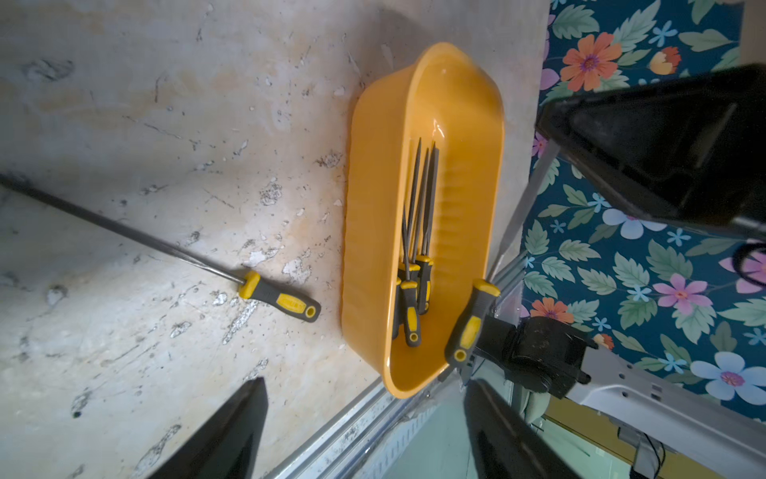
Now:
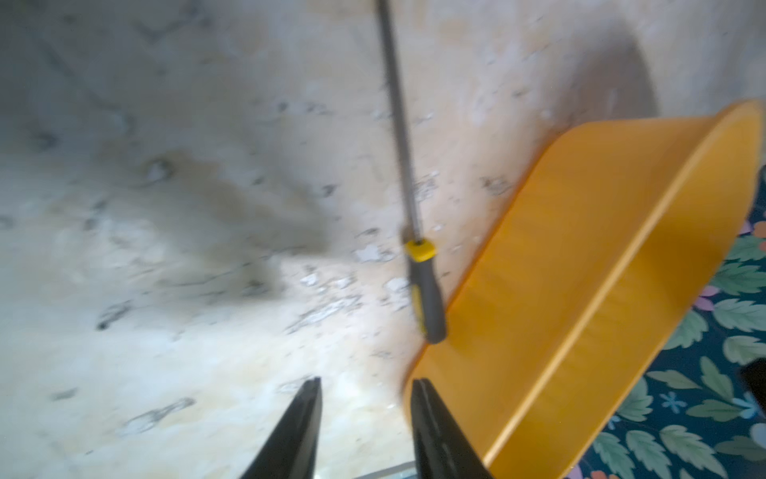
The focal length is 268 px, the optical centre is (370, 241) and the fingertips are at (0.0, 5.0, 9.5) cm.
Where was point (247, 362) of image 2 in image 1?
[206, 378]
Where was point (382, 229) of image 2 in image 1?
[256, 237]
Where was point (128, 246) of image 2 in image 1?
[62, 354]
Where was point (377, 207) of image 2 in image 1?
[242, 225]
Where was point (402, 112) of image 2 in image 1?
[220, 154]
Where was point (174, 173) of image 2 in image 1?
[67, 289]
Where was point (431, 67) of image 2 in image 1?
[225, 113]
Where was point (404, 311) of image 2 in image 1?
[310, 280]
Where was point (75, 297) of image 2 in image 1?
[44, 407]
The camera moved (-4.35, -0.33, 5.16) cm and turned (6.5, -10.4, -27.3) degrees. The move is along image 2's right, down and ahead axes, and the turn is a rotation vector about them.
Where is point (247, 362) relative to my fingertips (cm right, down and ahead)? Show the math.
Same point in image 1: (206, 378)
Lens distortion: small, but non-square pixels can throw off triangulation
Depth ~ 12.5 cm
Right of the camera ~ -5.7 cm
Down from the camera ~ 5.3 cm
From the fingertips = (right, down, depth) - fingertips = (-5.7, 5.3, 12.5) - (0.0, 5.0, 9.5) = (-5.7, 0.3, 3.0) cm
Between the fingers? no
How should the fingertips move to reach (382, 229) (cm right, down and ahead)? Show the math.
Same point in image 1: (256, 237)
Lens distortion: small
Corrected for the turn = (256, 237) rotated by (-6.5, 10.4, 27.3) degrees = (315, 228)
Disparity in x = 315 - 382 = -67 px
Pixels from centre = 315 - 370 = -55 px
Depth = (focal length * move right - pixels from centre * move ahead) / disparity = (268 * (-4.35) - (-55) * 5.16) / (-67) = (-1165.8 - (-283.8)) / (-67) = -882 / (-67) = 13.2 cm
Right of the camera = (x - centre x) * depth / focal length = (382 - 370) * 13.2 / 268 = 0.6 cm
Down from the camera = (y - centre y) * depth / focal length = (229 - 241) * 13.2 / 268 = -0.6 cm
From the fingertips = (right, down, depth) - fingertips = (0.6, -0.6, 13.2) - (0.0, 5.0, 9.5) = (0.6, -5.6, 3.7) cm
Between the fingers? no
